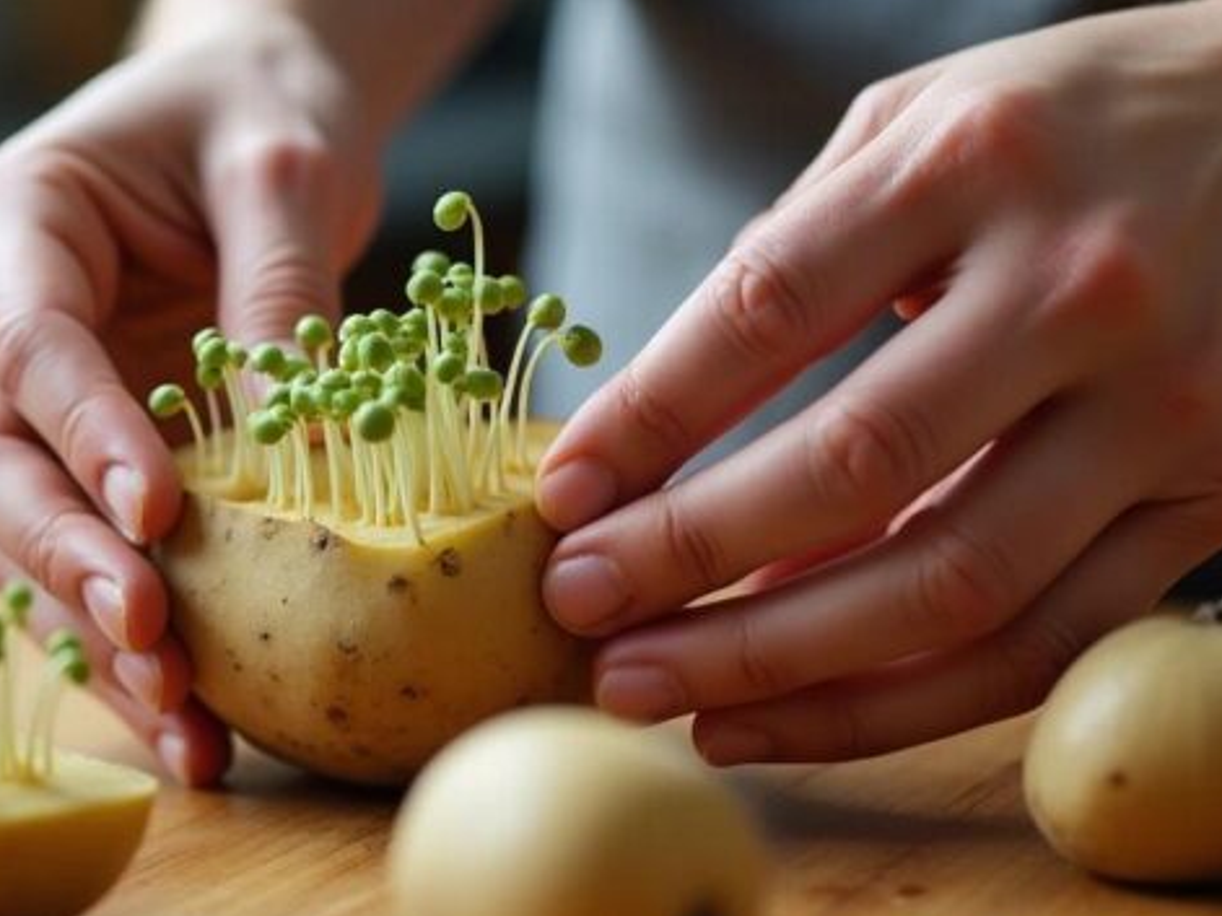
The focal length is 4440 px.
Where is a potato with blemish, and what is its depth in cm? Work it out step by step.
Pixel: (367, 629)
Edges: (175, 618), (585, 644)
Size in pixels = √((585 − 175)² + (644 − 618)²) = 411 px
Real size ≈ 7.9 cm
Depth = focal length × real size / size in pixels = 4440 × 7.9 / 411 = 85.3 cm
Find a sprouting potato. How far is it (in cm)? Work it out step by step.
Pixel: (372, 525)
Edges: (320, 769), (444, 198)
Size in pixels = √((444 − 320)² + (769 − 198)²) = 584 px
Real size ≈ 11.4 cm
Depth = focal length × real size / size in pixels = 4440 × 11.4 / 584 = 86.7 cm
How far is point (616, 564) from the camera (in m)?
0.849
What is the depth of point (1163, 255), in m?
0.836
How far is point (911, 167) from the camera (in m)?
0.838
